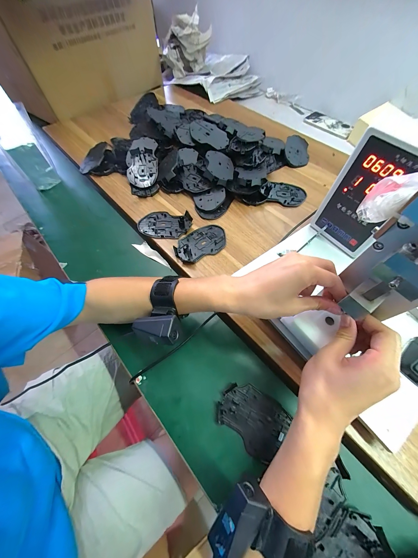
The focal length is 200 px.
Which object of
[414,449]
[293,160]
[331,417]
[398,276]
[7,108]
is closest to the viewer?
[398,276]

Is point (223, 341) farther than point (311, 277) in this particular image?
Yes

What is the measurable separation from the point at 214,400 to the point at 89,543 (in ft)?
1.067

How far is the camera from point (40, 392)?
0.432 meters

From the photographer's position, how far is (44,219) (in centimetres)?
50.3

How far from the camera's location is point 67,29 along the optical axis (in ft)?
1.728

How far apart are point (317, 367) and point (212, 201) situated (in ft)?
1.245

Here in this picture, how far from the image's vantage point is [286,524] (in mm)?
189

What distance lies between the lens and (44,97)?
0.572 m

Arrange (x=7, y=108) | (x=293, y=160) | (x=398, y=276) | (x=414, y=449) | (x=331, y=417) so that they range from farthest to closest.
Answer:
(x=7, y=108), (x=293, y=160), (x=414, y=449), (x=331, y=417), (x=398, y=276)

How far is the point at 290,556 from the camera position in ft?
0.586

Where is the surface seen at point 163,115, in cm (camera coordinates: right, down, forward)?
(-13.6, -49.2, 60.4)

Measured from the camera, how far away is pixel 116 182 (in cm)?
50.4

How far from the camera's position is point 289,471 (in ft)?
0.657

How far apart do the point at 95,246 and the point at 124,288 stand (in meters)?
0.221

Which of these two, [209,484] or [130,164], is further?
[130,164]

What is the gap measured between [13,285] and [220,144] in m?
0.530

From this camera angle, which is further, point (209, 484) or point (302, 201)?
point (302, 201)

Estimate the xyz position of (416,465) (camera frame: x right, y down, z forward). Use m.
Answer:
(0.257, 0.232, 0.249)

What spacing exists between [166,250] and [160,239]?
2.9 centimetres

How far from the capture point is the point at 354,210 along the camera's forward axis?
12.99 inches

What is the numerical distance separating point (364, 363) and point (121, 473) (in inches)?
18.97

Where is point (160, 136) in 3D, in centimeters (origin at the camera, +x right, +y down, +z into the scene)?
(-13.8, -40.1, 56.6)
